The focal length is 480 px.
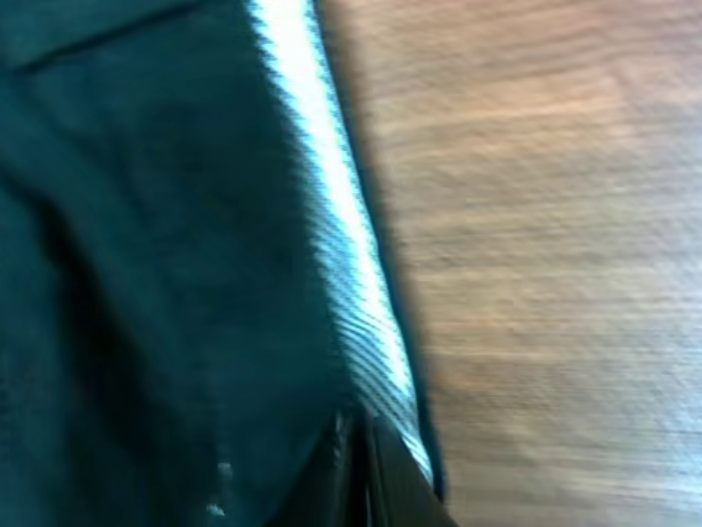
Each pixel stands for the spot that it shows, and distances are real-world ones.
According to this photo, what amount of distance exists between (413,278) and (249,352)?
0.147 feet

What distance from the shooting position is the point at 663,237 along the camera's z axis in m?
0.09

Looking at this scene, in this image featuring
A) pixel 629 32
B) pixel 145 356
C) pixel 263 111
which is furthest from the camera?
pixel 145 356

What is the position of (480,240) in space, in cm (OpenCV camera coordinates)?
(2.7, -0.5, 9.8)

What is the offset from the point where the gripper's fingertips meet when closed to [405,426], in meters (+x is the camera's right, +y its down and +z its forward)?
(0.009, 0.003, 0.013)

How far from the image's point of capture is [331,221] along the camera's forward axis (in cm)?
10.4

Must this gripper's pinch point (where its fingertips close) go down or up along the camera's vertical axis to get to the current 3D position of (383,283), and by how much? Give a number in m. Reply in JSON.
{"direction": "up", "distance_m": 0.030}

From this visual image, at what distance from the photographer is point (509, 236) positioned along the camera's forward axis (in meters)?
0.10

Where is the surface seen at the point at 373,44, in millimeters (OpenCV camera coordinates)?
(5, -45, 96)

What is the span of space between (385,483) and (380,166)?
0.204ft

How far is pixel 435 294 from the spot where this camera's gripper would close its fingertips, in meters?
0.03

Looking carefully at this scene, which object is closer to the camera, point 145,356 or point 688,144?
point 688,144

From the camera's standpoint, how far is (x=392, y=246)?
103mm

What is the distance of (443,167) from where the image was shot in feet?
0.32

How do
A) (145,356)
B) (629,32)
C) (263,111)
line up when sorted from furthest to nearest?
1. (145,356)
2. (263,111)
3. (629,32)

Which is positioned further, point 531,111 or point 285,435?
point 285,435

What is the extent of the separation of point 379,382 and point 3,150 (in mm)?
116

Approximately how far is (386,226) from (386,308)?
1.8cm

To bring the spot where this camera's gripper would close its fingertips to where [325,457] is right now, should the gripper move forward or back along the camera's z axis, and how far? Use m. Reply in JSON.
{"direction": "back", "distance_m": 0.023}

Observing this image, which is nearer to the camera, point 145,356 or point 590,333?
point 590,333

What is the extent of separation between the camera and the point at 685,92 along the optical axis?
0.271ft

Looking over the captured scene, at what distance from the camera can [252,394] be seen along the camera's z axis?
119mm

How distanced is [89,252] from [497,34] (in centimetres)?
11.0

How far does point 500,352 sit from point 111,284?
0.322 feet

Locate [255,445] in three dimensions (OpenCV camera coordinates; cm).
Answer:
(-2.4, 4.6, 12.1)

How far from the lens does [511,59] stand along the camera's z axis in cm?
9.0

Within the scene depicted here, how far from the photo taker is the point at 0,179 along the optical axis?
0.427 ft
